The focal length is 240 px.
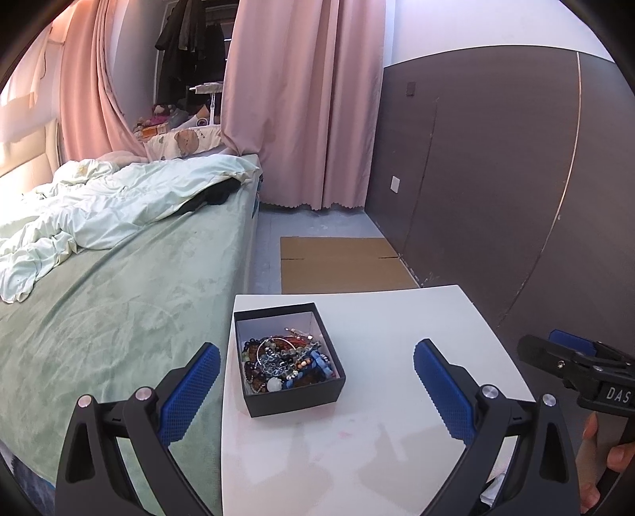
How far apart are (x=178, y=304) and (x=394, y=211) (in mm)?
1343

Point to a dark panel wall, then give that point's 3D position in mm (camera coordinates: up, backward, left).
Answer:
(496, 179), at (322, -631, -622)

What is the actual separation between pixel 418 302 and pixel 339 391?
0.249 m

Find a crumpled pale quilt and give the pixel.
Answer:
[99,206]

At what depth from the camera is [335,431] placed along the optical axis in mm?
229

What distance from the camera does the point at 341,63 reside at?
1.120 m

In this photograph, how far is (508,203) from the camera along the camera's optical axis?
0.598m

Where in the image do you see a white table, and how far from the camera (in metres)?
[397,357], 0.319 metres

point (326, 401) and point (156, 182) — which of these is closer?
point (326, 401)

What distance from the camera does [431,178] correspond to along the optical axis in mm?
1012

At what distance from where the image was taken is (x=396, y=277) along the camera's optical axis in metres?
1.228

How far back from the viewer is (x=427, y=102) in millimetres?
920

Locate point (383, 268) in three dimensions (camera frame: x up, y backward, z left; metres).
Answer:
(0.018, -1.286, -0.357)

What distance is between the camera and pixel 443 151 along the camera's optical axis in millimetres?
894

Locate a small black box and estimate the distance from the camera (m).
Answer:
[294, 391], 0.214 m

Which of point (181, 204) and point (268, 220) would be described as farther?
point (268, 220)

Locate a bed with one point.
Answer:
[99, 302]

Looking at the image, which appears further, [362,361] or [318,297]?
[318,297]

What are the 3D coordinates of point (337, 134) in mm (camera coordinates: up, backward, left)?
(910, -1433, -133)

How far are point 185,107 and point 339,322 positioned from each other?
290.9 centimetres

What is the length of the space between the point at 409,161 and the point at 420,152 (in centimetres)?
11.9

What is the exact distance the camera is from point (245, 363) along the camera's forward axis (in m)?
0.262
